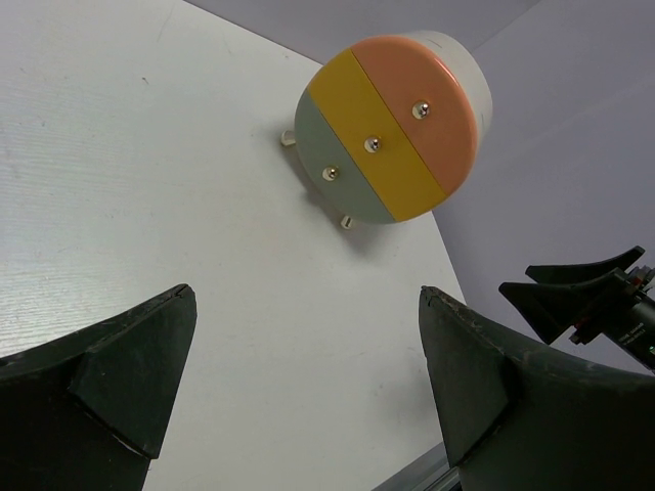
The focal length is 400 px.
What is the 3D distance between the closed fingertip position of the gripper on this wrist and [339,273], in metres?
0.435

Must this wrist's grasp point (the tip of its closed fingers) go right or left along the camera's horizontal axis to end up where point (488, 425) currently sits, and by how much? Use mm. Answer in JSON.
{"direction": "right", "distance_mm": 42}

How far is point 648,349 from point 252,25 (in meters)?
0.690

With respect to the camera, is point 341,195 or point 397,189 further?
point 341,195

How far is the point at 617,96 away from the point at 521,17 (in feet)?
0.824

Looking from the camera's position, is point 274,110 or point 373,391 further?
point 274,110

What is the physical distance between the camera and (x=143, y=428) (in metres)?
0.108

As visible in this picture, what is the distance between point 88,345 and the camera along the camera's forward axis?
0.088m

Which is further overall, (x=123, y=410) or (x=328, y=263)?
(x=328, y=263)

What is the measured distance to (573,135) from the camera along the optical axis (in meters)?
0.725

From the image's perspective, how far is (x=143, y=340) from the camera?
10.7cm

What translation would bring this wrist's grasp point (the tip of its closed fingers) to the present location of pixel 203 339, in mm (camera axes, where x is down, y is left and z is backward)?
(74, 113, -256)

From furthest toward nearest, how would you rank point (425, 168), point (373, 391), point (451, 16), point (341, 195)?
point (451, 16) > point (341, 195) > point (373, 391) > point (425, 168)

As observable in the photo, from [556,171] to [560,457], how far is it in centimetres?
81.4

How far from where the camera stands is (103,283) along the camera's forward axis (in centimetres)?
36.1

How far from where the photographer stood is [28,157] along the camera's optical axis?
357mm

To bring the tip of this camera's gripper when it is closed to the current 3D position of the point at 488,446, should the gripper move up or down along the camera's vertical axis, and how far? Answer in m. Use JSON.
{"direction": "down", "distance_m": 0.026}

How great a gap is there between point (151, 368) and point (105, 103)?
41.3cm

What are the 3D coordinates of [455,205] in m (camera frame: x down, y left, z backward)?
(-0.098, -0.300, -0.885)

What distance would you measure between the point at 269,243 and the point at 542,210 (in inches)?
21.85

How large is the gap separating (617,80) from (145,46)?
2.461ft

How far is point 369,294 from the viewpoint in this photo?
2.007 feet

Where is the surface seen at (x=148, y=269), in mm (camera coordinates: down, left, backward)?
(20, 168, -394)

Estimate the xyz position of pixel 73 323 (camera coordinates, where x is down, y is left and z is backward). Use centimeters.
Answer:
(6.2, 20.6, -33.3)

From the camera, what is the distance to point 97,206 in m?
0.384

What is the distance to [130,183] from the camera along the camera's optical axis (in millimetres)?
414

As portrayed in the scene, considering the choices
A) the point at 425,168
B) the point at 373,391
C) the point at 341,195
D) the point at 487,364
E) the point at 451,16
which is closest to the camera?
the point at 487,364
